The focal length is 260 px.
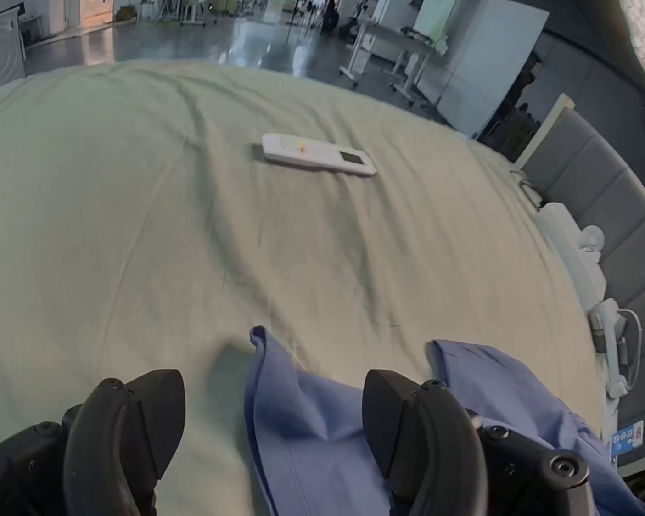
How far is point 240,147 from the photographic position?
288 mm

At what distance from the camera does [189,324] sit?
15.6cm

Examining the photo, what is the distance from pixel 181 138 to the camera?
0.267 m

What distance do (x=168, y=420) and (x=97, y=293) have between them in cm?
12.7

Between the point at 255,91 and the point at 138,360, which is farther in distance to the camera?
the point at 255,91

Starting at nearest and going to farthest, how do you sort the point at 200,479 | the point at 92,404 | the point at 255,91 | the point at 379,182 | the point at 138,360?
the point at 92,404, the point at 200,479, the point at 138,360, the point at 379,182, the point at 255,91

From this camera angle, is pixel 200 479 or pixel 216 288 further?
pixel 216 288

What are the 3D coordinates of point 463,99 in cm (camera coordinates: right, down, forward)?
(165.4, -172.6, 233.4)

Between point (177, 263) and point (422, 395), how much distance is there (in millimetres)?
181

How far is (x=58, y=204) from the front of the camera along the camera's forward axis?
0.158 meters

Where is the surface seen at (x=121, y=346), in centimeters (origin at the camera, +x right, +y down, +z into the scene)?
(-12.8, 5.9, 12.9)

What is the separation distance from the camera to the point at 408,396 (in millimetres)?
82

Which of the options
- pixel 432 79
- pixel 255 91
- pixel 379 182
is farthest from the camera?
pixel 432 79

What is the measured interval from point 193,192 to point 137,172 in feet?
0.234

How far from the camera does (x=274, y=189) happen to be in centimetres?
26.2

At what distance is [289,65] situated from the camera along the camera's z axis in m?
2.302

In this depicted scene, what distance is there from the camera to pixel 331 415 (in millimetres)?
151

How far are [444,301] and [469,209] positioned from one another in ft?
0.751

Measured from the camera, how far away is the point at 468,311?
10.24 inches

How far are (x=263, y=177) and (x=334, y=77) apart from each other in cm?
281.9

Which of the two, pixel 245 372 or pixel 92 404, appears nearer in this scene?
pixel 92 404

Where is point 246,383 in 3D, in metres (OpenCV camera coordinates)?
(-0.045, 0.078, 0.144)

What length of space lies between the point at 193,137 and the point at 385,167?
0.895 feet
